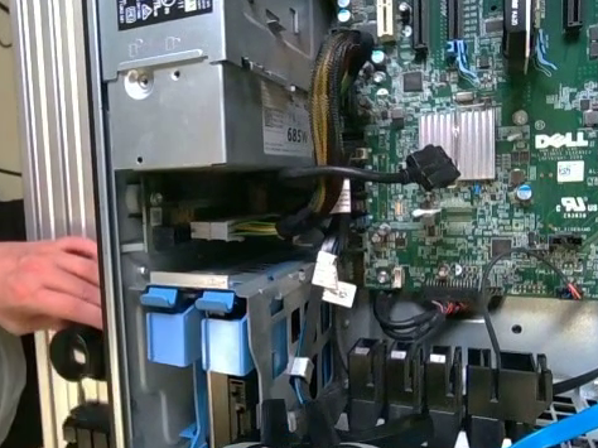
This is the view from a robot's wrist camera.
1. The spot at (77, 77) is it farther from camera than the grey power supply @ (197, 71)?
yep
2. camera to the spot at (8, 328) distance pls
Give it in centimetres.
41.8 cm
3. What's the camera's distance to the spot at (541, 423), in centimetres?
28.2 cm
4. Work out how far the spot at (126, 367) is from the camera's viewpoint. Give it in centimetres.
25.2 cm
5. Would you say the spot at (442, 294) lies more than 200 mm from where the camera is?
yep
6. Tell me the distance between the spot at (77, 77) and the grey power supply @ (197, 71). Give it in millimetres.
301 mm
